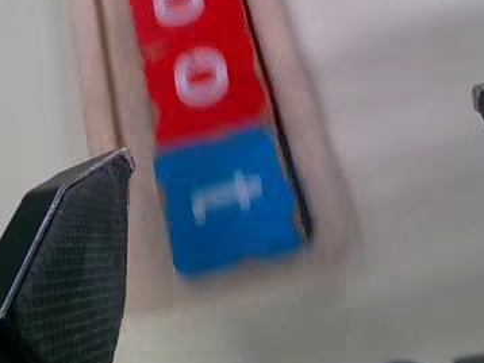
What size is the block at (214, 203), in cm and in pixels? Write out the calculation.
True span ≈ 3.1 cm
Endpoints: (165, 215), (291, 185)
Span in the image = √((291 - 165)² + (215 - 185)²) = 130 px
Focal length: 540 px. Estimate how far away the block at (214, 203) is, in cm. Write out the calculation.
Depth = focal length · true span / span in the image = 540 · 3.1 / 130 = 12.9 cm
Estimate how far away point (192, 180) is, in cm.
12.7
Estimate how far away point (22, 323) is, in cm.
6.2
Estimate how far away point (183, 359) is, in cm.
11.9
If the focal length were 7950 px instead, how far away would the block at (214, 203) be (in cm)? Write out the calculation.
Depth = focal length · true span / span in the image = 7950 · 3.1 / 130 = 189.6 cm
